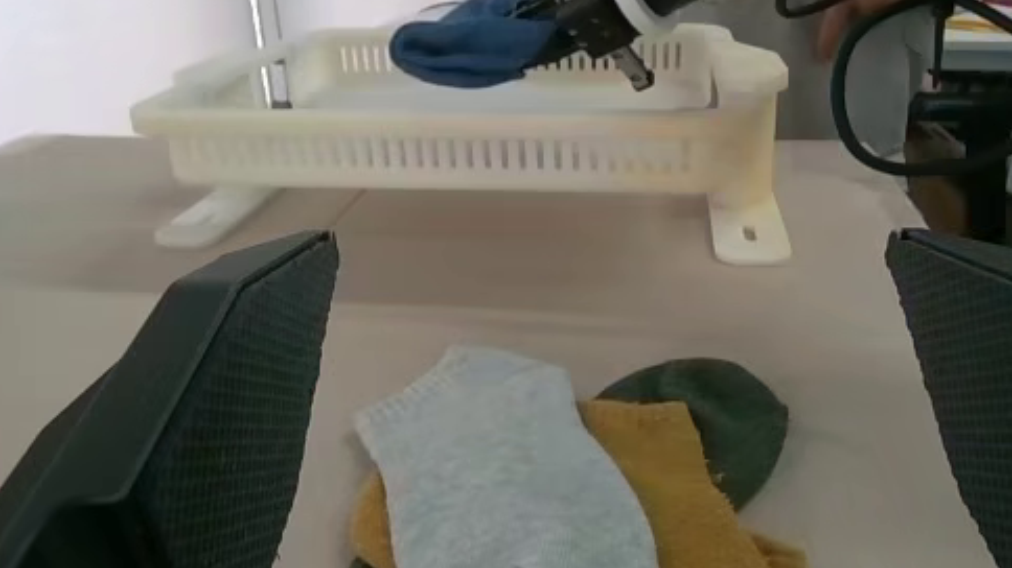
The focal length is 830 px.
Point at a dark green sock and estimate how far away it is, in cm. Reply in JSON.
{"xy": [739, 416], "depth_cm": 31.7}
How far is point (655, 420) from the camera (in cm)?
30.7
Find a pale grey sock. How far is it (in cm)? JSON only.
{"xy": [525, 556], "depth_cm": 23.4}
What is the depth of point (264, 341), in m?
0.079
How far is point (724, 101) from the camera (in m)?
0.411
